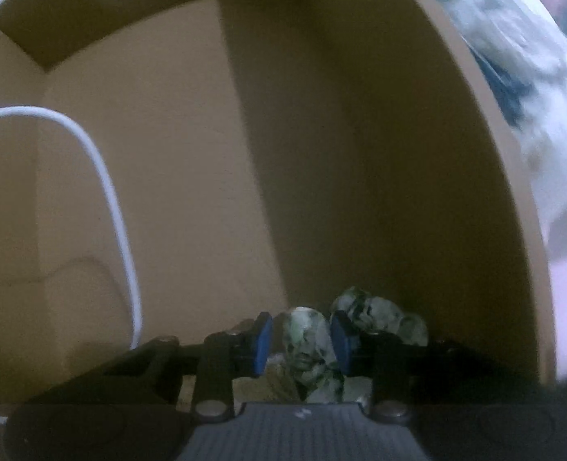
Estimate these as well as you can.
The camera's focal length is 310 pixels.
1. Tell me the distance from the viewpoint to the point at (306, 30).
Roughly 173 mm.
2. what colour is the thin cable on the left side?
the cable is white.
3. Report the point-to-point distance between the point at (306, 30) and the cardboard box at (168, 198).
Around 139 mm.
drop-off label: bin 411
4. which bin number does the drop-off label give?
bin 411
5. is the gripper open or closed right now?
it's open
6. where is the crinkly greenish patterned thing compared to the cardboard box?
the crinkly greenish patterned thing is in the cardboard box.
